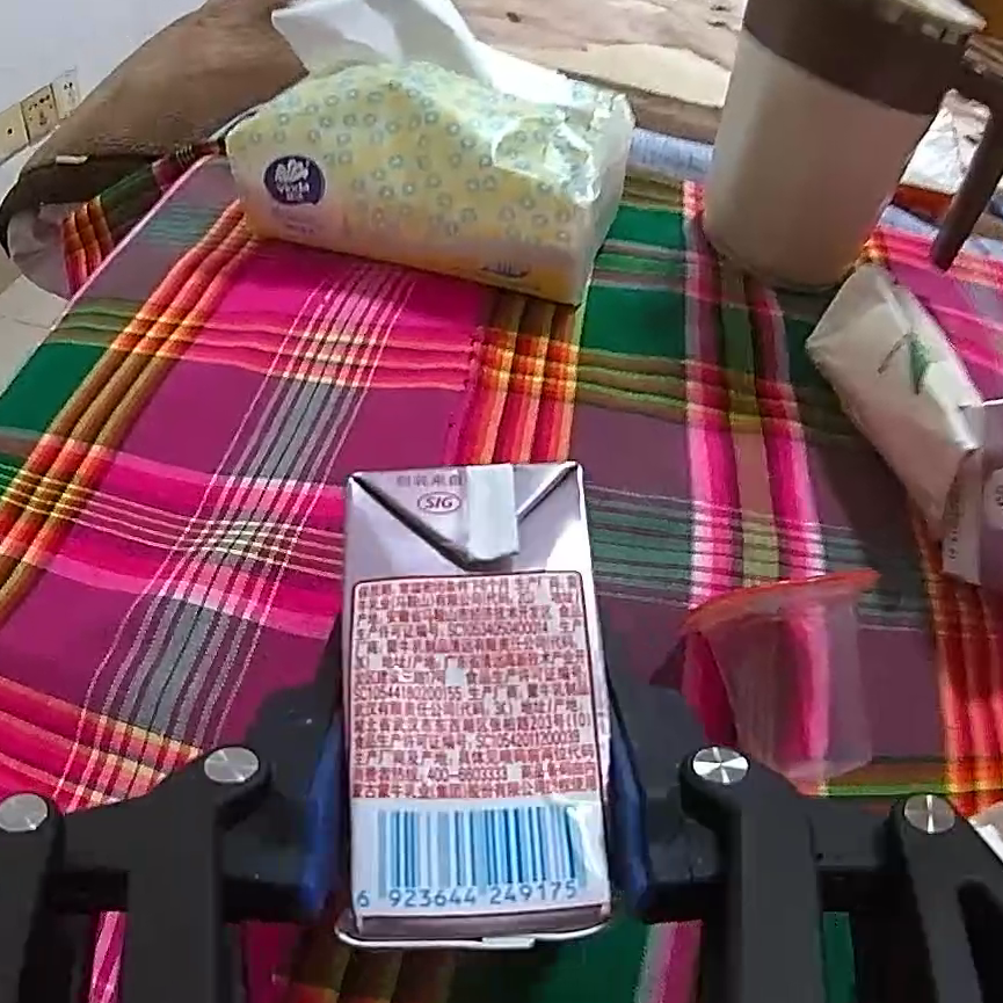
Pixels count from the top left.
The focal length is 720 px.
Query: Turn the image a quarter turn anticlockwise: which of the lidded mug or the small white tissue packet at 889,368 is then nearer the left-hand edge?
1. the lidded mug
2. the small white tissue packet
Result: 1
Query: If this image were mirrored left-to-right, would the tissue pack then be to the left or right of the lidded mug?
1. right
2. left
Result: 1
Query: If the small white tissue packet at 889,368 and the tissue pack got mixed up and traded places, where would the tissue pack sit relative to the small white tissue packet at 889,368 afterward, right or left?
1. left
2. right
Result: 2
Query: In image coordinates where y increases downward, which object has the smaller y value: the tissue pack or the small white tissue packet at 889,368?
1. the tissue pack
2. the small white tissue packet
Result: 1
